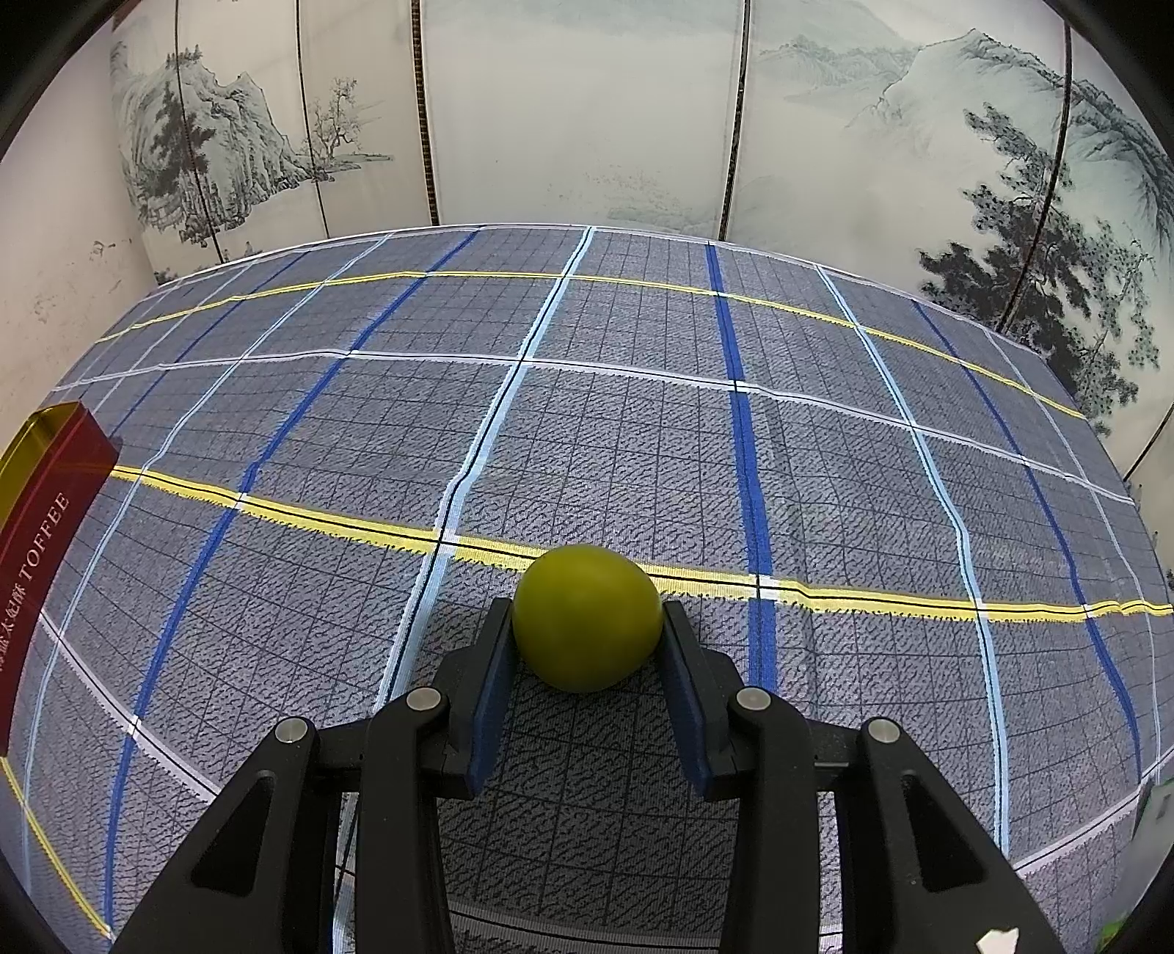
The true width of the green tomato is 0.035 m.
